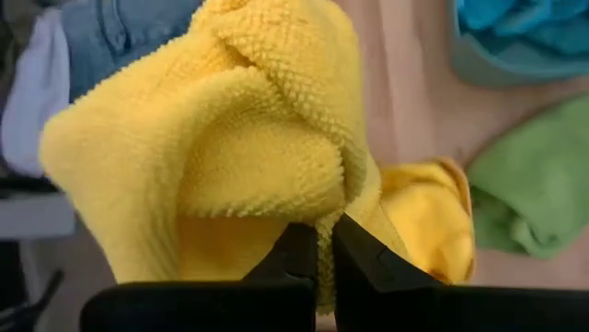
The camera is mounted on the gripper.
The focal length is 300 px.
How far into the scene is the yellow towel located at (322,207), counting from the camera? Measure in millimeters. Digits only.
88
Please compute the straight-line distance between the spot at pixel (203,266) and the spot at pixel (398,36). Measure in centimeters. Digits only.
39
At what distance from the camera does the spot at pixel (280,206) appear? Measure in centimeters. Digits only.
9
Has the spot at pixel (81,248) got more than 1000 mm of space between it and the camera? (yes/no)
yes
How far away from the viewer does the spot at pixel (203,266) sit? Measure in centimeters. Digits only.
9
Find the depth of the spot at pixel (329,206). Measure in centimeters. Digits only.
9
